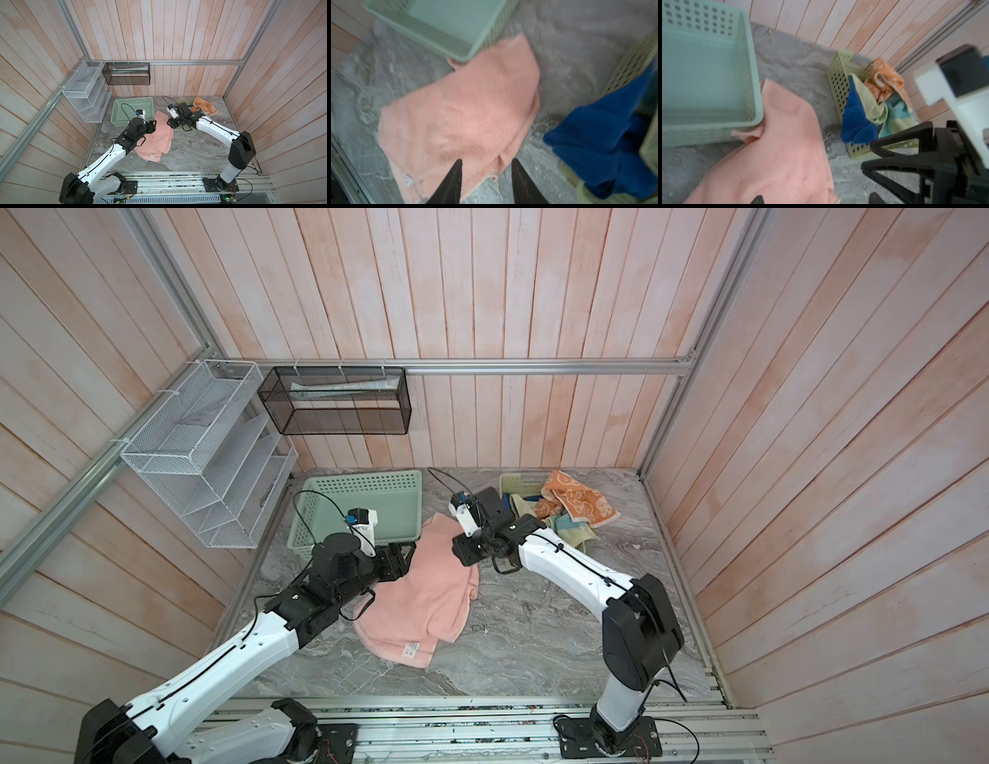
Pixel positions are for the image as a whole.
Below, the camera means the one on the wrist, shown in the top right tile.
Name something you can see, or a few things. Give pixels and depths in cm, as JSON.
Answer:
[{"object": "small basket", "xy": [837, 80], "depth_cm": 46.6}]

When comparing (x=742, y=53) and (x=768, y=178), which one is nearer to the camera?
(x=768, y=178)

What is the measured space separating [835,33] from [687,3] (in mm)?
413

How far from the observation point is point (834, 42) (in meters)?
0.613

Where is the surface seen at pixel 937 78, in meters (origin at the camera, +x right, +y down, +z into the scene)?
(0.091, -0.018, 0.138)

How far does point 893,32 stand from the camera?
0.660m

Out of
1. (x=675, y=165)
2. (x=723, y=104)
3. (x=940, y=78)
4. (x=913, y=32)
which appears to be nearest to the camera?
(x=940, y=78)

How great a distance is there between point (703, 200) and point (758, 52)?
32.4cm

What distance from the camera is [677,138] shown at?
20.0 cm

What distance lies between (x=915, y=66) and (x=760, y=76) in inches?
28.08

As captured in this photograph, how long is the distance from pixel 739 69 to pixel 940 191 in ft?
1.291

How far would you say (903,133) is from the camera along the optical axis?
20.3cm

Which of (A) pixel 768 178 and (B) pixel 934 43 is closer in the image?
(A) pixel 768 178

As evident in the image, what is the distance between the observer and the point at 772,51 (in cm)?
44.2

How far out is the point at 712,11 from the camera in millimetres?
318

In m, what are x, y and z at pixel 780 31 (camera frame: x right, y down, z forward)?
(-0.141, -0.205, 0.505)

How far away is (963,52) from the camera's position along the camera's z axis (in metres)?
0.129

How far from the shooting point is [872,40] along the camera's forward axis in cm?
66.2
